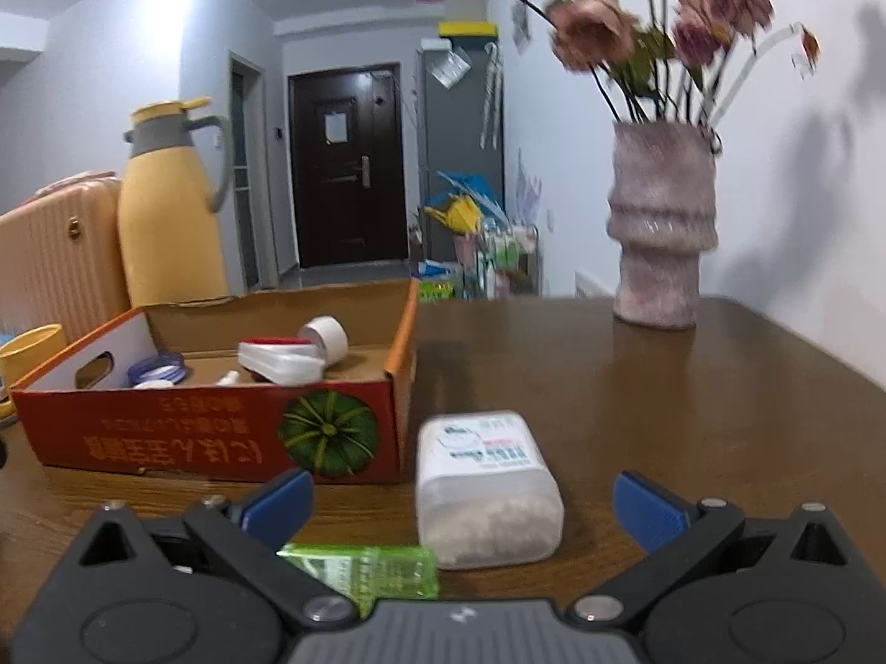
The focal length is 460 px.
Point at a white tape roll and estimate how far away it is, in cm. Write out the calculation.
Location: (324, 332)
Opposite edges: (311, 320), (345, 357)
Span in pixels = √((345 − 311)² + (357 − 320)²) = 50 px
True span ≈ 4.7 cm
Depth = focal length × true span / span in pixels = 460 × 4.7 / 50 = 43.2 cm
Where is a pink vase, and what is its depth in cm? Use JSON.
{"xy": [662, 200], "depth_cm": 44.7}
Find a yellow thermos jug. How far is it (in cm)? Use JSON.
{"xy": [168, 202], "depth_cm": 44.2}
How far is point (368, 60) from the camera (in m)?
3.896
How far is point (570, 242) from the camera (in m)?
1.601
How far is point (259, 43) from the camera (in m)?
3.151
